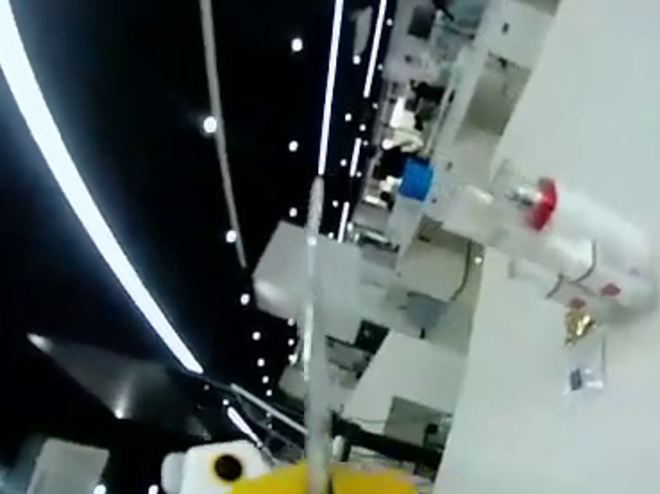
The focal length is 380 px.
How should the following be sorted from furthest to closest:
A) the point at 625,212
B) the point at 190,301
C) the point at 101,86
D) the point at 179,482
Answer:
the point at 190,301, the point at 101,86, the point at 625,212, the point at 179,482

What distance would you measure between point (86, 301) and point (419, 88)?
5.130 m

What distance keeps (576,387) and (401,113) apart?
5.591 m

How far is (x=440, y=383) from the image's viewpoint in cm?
200.8

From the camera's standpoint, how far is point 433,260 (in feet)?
12.606

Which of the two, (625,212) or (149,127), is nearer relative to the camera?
(625,212)

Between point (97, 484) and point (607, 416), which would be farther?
point (97, 484)

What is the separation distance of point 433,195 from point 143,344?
293.7 centimetres

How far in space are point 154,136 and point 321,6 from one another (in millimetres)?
2995

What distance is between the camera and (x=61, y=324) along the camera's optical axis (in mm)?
2193

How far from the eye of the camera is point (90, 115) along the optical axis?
1.954m

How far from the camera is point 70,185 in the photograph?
1611 millimetres

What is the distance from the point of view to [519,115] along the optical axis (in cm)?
86.2

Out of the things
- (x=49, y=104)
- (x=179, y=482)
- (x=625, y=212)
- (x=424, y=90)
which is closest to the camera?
(x=179, y=482)

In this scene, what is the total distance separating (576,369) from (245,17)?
3.764m

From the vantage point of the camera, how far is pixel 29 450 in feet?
5.485

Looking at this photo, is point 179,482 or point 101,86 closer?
point 179,482

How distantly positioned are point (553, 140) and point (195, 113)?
9.870 ft

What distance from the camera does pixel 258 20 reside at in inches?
127.87

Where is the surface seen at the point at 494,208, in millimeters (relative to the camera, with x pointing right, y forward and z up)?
(137, 292, 35)

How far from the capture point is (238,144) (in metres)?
3.870

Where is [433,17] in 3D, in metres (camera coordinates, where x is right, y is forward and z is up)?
(1.480, 4.533, 3.376)

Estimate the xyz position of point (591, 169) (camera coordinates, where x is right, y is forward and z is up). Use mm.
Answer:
(345, 404, 116)
